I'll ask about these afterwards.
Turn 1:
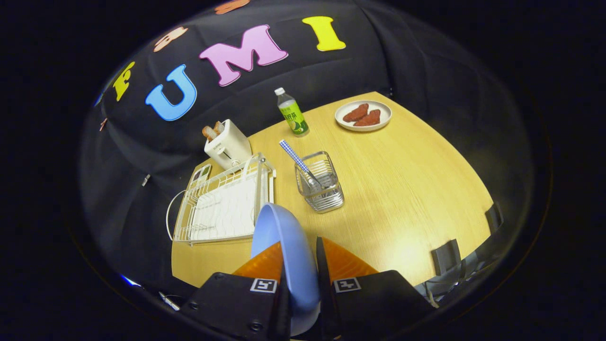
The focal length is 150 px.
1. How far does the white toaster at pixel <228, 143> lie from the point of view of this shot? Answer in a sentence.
From the viewpoint of this photo, the white toaster at pixel <228, 143> is 0.462 m away.
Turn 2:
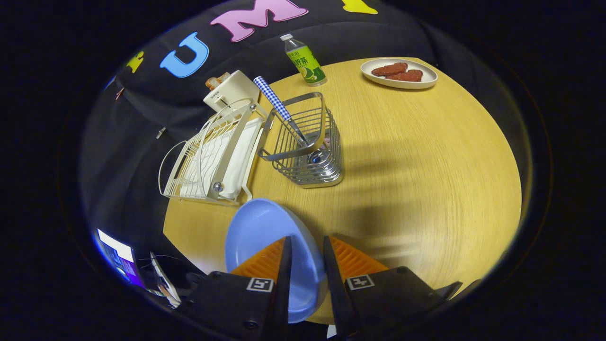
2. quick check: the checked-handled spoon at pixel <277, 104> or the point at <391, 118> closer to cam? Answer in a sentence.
Between the point at <391, 118> and the checked-handled spoon at pixel <277, 104>, the nearer to the camera turns out to be the checked-handled spoon at pixel <277, 104>.
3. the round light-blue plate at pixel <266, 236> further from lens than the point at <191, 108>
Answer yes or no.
No.
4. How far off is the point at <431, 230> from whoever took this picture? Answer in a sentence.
Relative to the camera, the point at <431, 230> sits at a depth of 0.121 m.
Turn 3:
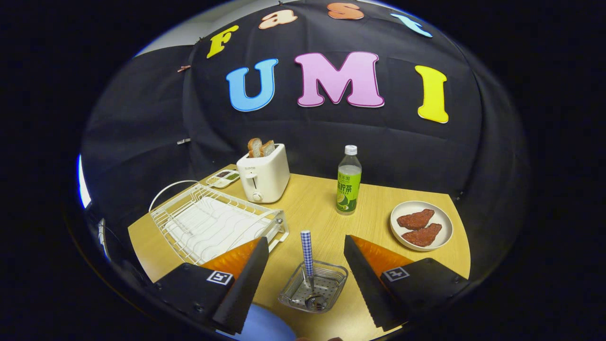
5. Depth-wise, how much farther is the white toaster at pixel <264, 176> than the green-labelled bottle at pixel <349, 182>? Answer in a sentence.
Relative to the green-labelled bottle at pixel <349, 182>, the white toaster at pixel <264, 176> is further back by 0.071 m.
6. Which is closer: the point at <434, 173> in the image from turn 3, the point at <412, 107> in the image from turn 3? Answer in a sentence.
Of the point at <434, 173> in the image from turn 3 and the point at <412, 107> in the image from turn 3, the camera is closer to the point at <412, 107> in the image from turn 3.
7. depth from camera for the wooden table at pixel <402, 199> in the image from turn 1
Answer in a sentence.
The wooden table at pixel <402, 199> in the image from turn 1 sits 0.275 m from the camera.
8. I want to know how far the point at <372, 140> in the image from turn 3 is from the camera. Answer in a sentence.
The point at <372, 140> in the image from turn 3 is at a depth of 0.547 m.
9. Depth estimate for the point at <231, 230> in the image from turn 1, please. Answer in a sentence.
From where the picture was taken, the point at <231, 230> in the image from turn 1 is about 0.388 m away.
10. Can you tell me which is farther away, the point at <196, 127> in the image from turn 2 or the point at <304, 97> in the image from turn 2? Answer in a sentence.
Measured from the camera, the farther of the point at <196, 127> in the image from turn 2 and the point at <304, 97> in the image from turn 2 is the point at <196, 127> in the image from turn 2.
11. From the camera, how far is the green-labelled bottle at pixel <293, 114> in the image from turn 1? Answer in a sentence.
The distance between the camera and the green-labelled bottle at pixel <293, 114> in the image from turn 1 comes out to 0.448 m.
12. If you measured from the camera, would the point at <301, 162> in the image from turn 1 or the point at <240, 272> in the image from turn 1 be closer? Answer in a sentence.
Of the point at <301, 162> in the image from turn 1 and the point at <240, 272> in the image from turn 1, nearest the camera position is the point at <240, 272> in the image from turn 1.
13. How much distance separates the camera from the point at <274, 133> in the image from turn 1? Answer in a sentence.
Seen from the camera, the point at <274, 133> in the image from turn 1 lies at a depth of 0.616 m.
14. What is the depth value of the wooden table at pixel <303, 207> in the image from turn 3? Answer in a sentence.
The wooden table at pixel <303, 207> in the image from turn 3 appears at a camera distance of 0.447 m.
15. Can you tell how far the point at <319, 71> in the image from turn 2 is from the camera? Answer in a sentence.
The camera is separated from the point at <319, 71> in the image from turn 2 by 0.308 m.
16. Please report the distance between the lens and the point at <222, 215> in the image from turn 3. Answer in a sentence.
The depth of the point at <222, 215> in the image from turn 3 is 0.418 m.
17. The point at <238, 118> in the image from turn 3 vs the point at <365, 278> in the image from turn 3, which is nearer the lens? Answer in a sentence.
Checking the point at <238, 118> in the image from turn 3 against the point at <365, 278> in the image from turn 3, the one with less depth is the point at <365, 278> in the image from turn 3.
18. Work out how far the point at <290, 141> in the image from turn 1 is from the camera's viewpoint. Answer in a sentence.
The point at <290, 141> in the image from turn 1 has a depth from the camera of 0.536 m.
